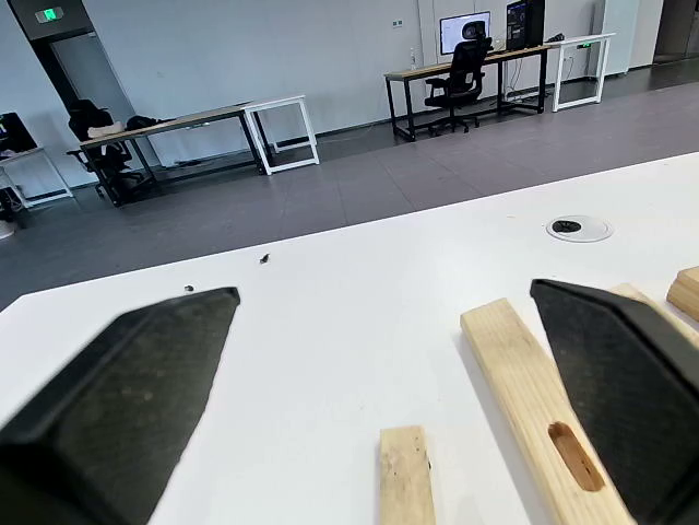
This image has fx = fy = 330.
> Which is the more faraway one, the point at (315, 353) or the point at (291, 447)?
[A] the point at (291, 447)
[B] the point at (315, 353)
[B]
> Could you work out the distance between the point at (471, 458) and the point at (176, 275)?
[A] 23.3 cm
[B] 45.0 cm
[B]
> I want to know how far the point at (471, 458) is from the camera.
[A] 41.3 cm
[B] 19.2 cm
[B]
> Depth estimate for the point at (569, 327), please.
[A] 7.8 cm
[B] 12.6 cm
[A]
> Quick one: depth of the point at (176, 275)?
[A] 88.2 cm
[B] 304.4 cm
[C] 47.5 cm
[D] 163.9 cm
[C]
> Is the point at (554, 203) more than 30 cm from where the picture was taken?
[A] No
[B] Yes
[B]
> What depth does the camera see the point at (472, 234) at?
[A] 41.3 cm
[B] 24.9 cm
[A]
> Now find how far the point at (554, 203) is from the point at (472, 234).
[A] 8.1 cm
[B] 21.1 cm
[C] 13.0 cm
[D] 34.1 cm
[C]
